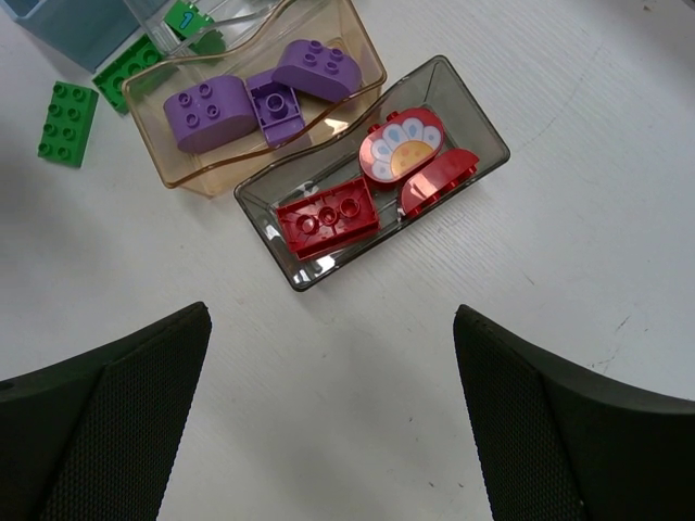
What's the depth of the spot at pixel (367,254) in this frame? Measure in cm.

The estimated depth of the spot at pixel (367,254) from the camera is 33.0cm.

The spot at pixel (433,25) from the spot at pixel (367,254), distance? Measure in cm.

Between the spot at pixel (433,25) and the spot at pixel (367,254), the distance is 18.7cm.

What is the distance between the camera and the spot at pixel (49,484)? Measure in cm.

The spot at pixel (49,484) lies at roughly 7.1cm from the camera.

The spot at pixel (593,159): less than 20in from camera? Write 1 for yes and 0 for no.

1

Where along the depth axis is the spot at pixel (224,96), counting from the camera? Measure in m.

The spot at pixel (224,96) has a depth from the camera of 0.298m.

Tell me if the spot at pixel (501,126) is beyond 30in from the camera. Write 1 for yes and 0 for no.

0

